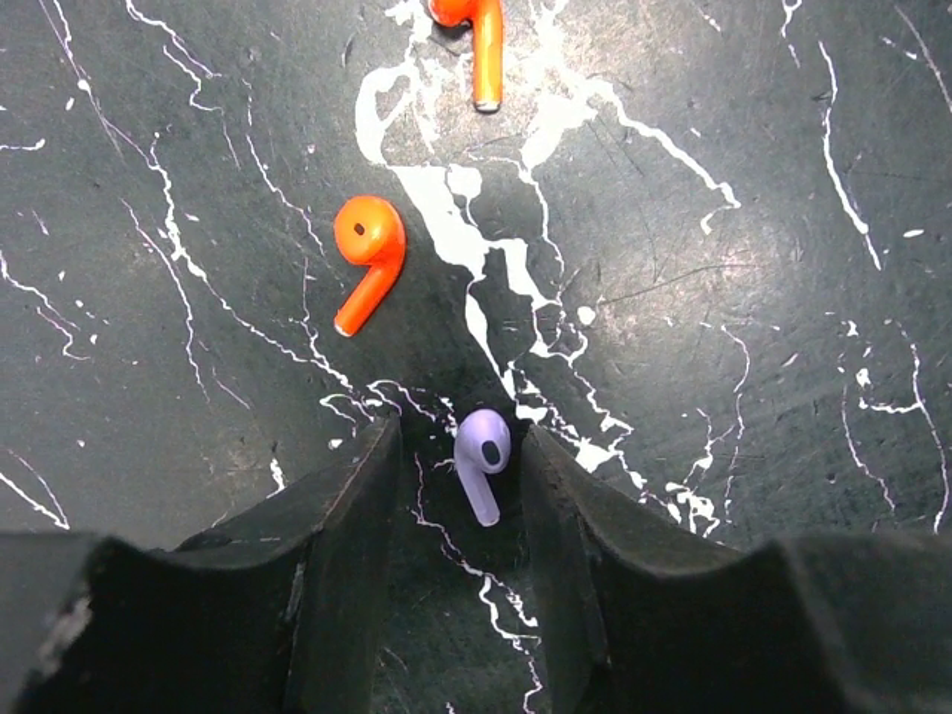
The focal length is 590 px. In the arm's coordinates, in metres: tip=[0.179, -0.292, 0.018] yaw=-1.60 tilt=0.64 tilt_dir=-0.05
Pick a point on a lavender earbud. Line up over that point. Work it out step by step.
Lavender earbud: pixel (484, 445)
Where the gripper would land: (458, 435)
Offset right in the picture: about 0.007 m
Offset up in the picture: about -0.001 m
Picture right, in the arm's axes = (cos(yaw), sin(yaw)) = (cos(-1.60), sin(-1.60)) = (-0.029, -1.000)
Picture up, in the arm's axes = (-sin(yaw), cos(yaw)) = (1.000, -0.029)
Move = offset right * picture right + offset up * picture up = 0.007 * (-0.029, -1.000) + (-0.001) * (1.000, -0.029) = (-0.001, -0.007) m
New position = tip + move = (0.179, -0.292) + (-0.001, -0.007) = (0.178, -0.299) m
Length of the move = sqrt((-0.001)^2 + (-0.007)^2) = 0.007 m
Already lined up (within 0.02 m)? 0.007 < 0.02, so yes
